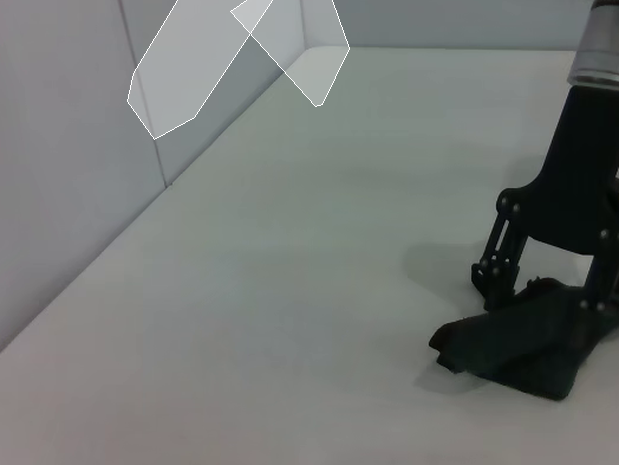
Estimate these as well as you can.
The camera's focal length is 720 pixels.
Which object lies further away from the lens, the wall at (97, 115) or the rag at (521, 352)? wall
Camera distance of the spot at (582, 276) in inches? 20.8
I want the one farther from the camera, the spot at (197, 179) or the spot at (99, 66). spot at (197, 179)
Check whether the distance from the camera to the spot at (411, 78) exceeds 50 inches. no
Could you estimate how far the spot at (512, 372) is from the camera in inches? 17.4
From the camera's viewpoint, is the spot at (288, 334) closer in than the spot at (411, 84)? yes
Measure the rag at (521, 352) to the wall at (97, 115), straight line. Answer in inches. 14.7
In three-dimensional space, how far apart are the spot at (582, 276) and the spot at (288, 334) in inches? 8.7
